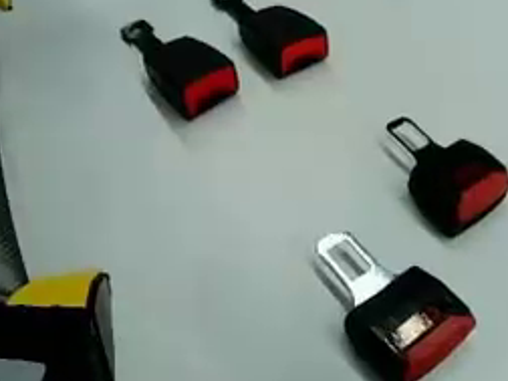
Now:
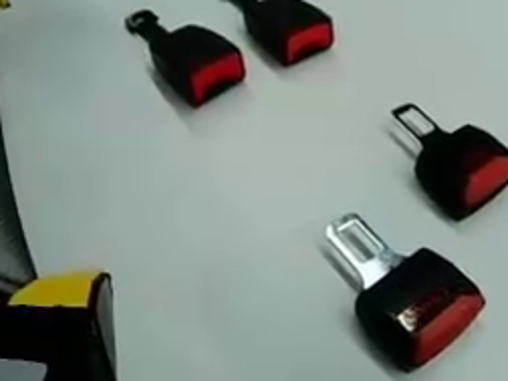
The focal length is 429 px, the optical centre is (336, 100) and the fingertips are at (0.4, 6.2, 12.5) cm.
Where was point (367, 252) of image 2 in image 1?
[358, 269]
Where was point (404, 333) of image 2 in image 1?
[393, 353]
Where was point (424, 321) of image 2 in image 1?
[413, 340]
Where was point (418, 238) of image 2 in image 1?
[409, 256]
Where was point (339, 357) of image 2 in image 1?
[329, 373]
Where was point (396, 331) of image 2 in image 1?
[385, 351]
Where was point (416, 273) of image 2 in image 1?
[406, 291]
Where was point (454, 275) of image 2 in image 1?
[444, 294]
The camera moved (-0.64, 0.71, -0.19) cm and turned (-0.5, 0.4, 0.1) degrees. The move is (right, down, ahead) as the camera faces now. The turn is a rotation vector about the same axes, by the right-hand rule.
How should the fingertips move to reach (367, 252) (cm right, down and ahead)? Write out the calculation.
Match in image 1: (358, 269)
Lens distortion: too large to triangulate
Estimated depth ~ 23.9 cm
Right of the camera ~ 1.8 cm
Down from the camera ~ 8.9 cm
From the fingertips = (right, down, depth) - fingertips = (1.8, 8.9, 23.9) - (0.4, 6.2, 12.5) = (1.4, 2.7, 11.4) cm
Between the fingers? no
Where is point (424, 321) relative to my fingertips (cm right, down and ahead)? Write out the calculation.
Match in image 1: (413, 340)
Lens distortion: large, but it has little effect on this depth
Corrected for the turn = (413, 340) rotated by (0.5, -0.4, -0.1) degrees = (410, 335)
Parallax in x = 410 - 424 = -14 px
Pixels from centre = 410 - 336 = 74 px
Depth = (focal length * move right - pixels from centre * move ahead) / parallax = (429 * (-0.64) - 74 * (-0.19)) / (-14) = (-274.56 - (-14.06)) / (-14) = -260.5 / (-14) = 18.6 cm
Right of the camera ~ 4.3 cm
Down from the camera ~ 10.7 cm
From the fingertips = (right, down, depth) - fingertips = (4.3, 10.7, 18.6) - (0.4, 6.2, 12.5) = (3.9, 4.5, 6.1) cm
Between the fingers? no
